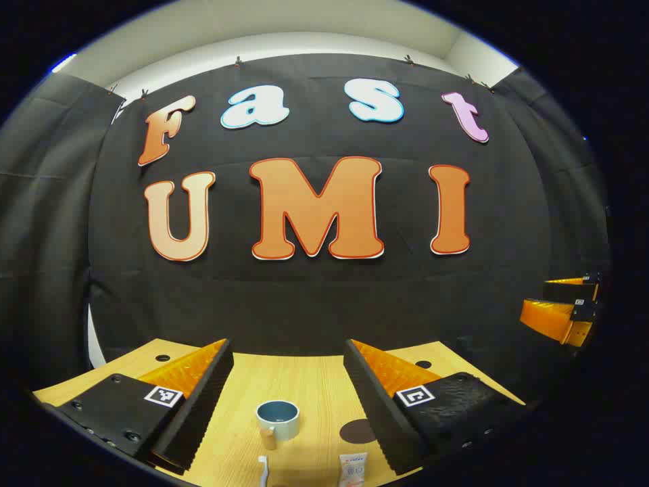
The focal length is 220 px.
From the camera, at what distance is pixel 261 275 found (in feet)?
1.922

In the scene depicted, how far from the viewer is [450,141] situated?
0.574 meters

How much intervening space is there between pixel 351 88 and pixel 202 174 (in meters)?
0.604

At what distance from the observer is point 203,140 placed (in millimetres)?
555

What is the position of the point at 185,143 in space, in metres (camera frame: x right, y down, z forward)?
(-0.456, -0.403, 0.554)

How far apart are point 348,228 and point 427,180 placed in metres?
0.308

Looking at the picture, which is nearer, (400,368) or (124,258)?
(400,368)

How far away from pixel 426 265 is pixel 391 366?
22.34 inches

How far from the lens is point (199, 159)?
1.831 ft

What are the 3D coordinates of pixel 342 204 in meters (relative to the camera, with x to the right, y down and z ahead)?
(0.050, -0.117, 0.568)

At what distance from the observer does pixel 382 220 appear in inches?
22.94

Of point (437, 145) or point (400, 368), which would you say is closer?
point (400, 368)

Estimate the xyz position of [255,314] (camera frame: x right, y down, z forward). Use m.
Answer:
(-0.201, 0.246, 0.595)

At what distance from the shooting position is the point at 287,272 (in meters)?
0.587

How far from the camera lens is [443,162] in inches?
23.03

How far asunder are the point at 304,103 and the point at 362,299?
0.706 meters

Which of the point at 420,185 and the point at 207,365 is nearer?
the point at 207,365

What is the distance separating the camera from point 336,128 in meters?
0.565

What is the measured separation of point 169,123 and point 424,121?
3.068 ft

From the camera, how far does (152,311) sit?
22.90 inches

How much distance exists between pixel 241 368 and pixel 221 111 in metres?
0.973
